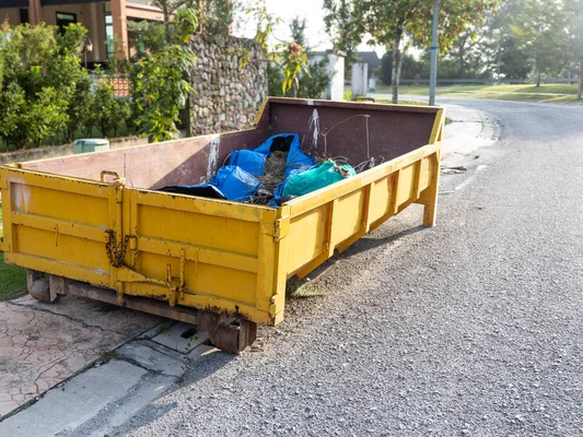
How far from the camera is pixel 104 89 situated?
42.1 ft

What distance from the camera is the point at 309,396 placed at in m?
4.18

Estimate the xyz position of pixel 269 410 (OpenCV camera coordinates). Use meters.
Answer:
(-0.14, 1.18, 4.01)

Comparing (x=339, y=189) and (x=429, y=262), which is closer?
(x=339, y=189)

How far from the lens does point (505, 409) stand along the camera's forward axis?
160 inches

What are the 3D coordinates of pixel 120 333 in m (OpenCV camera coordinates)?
(-1.32, 0.89, 4.99)

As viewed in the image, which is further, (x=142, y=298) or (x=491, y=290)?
(x=491, y=290)

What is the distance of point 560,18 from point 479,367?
38.8 metres

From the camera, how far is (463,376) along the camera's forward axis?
14.7ft

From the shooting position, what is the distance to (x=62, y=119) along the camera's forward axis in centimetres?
1144

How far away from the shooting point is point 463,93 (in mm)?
45229

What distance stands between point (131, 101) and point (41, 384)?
10646 millimetres

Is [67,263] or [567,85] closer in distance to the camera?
[67,263]

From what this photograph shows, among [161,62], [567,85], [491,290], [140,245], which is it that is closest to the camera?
[140,245]

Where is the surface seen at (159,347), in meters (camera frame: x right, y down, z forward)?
(-0.98, 0.96, 4.82)

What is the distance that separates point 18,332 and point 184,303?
1.40 m

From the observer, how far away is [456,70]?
61.4m

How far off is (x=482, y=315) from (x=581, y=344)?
2.67 ft

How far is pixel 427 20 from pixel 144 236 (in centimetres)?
1869

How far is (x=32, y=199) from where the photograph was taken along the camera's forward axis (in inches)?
197

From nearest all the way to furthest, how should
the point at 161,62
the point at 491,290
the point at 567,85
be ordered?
the point at 491,290, the point at 161,62, the point at 567,85

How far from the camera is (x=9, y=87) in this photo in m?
10.6

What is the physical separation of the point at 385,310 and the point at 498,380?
138cm
